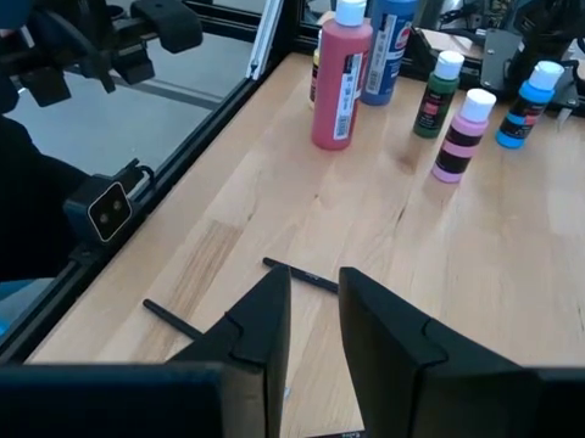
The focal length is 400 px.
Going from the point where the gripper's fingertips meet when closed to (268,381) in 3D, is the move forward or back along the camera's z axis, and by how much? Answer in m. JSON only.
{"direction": "back", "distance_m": 0.046}

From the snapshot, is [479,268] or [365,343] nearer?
[365,343]

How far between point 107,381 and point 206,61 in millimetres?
2509

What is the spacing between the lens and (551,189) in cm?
44.9

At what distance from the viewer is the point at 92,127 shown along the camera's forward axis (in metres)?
1.829

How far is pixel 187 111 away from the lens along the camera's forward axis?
1.952 meters

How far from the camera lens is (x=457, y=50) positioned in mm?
649

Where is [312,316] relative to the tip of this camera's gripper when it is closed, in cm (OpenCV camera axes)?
(0.9, 6.3, 21.6)

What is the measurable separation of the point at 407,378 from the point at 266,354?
23 millimetres

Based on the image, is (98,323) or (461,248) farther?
(461,248)

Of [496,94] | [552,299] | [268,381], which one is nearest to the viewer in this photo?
[268,381]

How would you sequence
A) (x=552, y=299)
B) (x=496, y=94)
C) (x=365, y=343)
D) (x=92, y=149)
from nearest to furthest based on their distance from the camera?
(x=365, y=343) < (x=552, y=299) < (x=496, y=94) < (x=92, y=149)

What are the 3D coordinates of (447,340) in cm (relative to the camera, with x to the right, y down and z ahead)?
(2.6, 2.0, 6.7)

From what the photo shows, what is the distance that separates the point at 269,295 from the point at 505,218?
40.0cm

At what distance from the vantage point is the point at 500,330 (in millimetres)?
328

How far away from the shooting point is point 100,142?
1.757 metres

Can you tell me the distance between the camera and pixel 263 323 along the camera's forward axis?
71 millimetres

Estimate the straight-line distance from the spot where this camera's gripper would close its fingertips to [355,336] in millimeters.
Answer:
22

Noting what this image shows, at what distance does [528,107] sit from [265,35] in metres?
0.357

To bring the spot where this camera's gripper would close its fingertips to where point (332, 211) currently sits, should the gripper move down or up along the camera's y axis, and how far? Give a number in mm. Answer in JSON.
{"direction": "up", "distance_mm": 26}

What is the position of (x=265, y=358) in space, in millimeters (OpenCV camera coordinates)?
(-4, 21, 60)

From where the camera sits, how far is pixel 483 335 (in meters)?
0.324

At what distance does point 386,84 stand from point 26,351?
485mm

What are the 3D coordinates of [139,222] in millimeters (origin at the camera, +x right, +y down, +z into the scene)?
(-151, 3, 385)

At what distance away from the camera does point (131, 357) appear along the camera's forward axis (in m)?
0.294

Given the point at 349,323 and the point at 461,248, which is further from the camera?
the point at 461,248

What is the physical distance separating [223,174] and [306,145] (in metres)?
0.110
